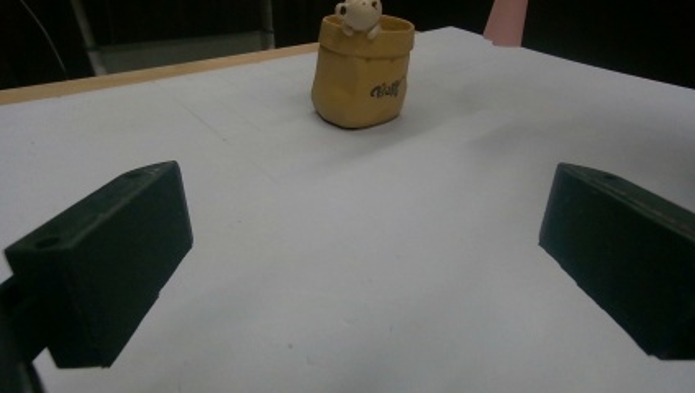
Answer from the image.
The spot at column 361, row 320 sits 158 mm from the camera.
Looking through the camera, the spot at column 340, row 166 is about 257 mm away.
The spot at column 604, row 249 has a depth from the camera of 74 mm.
